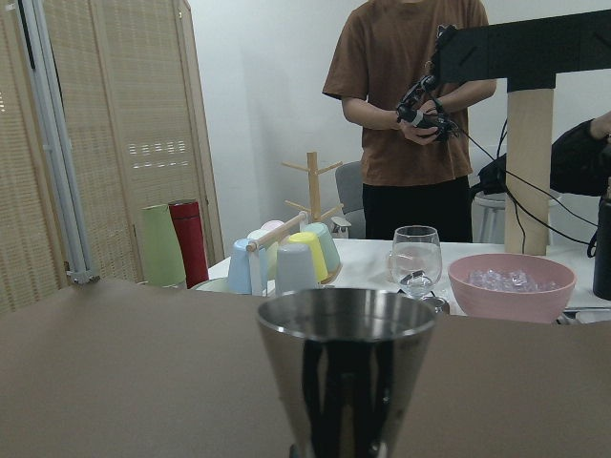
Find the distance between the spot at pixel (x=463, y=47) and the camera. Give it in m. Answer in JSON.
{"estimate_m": 1.045}
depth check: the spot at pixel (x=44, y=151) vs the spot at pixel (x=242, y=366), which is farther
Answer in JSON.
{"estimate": "spot at pixel (x=44, y=151)"}
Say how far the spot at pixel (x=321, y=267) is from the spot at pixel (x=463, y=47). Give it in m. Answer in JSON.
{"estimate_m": 0.649}
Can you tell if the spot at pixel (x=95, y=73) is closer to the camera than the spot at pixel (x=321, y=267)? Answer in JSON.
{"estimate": false}
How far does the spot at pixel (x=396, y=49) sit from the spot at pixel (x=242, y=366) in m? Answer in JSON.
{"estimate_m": 1.222}
